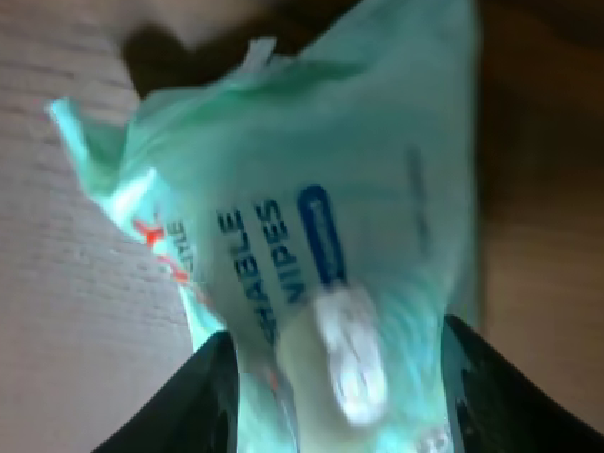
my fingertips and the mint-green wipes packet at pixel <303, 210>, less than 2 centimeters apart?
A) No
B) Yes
A
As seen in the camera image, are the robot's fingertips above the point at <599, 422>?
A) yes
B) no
A
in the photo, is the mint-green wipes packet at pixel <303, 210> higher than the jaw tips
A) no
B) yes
B
